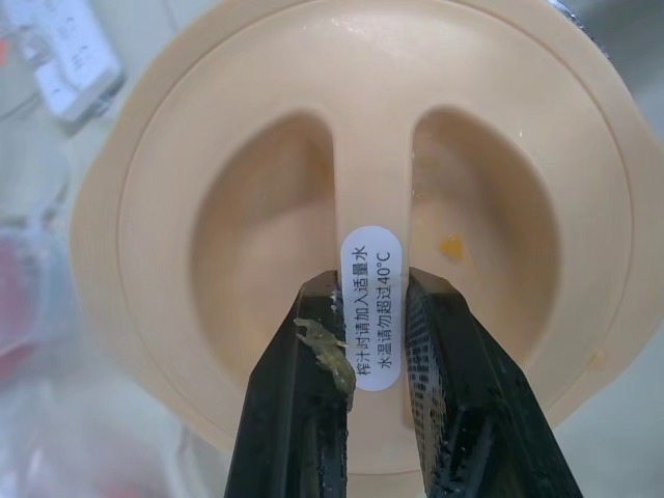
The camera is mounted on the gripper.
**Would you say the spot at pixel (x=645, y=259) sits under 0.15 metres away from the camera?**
Yep

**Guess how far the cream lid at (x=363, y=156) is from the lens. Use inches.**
3.4 inches

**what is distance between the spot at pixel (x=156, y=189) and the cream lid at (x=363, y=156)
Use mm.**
45 millimetres

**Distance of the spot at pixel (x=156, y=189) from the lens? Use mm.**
89 millimetres

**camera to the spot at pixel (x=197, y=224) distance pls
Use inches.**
3.7 inches

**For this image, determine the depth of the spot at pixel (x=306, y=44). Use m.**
0.083 metres

